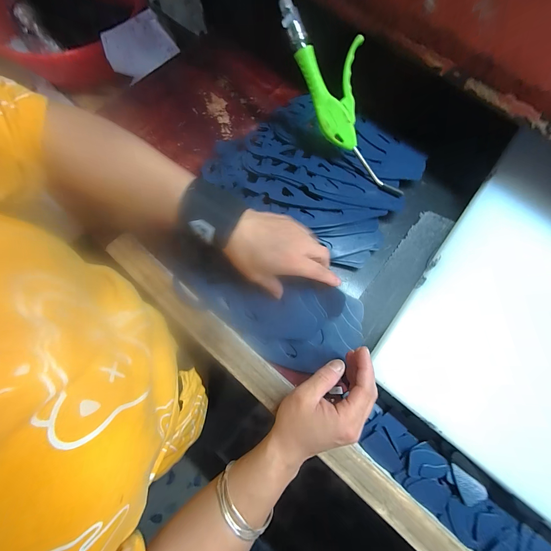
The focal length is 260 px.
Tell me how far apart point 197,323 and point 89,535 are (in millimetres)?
191

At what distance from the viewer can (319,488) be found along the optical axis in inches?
38.50

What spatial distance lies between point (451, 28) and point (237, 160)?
299mm

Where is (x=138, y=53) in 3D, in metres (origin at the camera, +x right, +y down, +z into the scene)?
(-0.315, -0.515, 0.596)

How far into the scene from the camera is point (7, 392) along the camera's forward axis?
0.147 m

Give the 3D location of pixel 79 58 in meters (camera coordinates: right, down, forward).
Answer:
(-0.461, -0.513, 0.610)

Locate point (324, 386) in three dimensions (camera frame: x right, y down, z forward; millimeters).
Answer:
(47, 105, 246)

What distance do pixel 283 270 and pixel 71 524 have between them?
0.703ft

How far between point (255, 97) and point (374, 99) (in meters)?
0.202

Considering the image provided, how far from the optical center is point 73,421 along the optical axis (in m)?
0.162

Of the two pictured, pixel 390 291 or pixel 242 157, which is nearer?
pixel 390 291

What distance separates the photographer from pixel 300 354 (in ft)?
1.045

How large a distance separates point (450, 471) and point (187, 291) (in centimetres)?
36.6

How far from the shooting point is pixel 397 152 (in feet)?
1.247

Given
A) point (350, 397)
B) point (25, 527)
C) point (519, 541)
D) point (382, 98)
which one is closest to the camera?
point (25, 527)

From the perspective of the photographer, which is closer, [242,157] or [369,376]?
[369,376]

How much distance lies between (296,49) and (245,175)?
0.163 meters

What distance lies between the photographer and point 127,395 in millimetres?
195

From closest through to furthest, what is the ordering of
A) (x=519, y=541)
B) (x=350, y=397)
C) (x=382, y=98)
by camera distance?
(x=350, y=397)
(x=519, y=541)
(x=382, y=98)

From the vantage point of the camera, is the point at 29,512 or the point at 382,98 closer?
the point at 29,512

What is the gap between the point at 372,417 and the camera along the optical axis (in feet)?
0.989

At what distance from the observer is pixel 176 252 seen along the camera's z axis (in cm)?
34.1

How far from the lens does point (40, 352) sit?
164mm
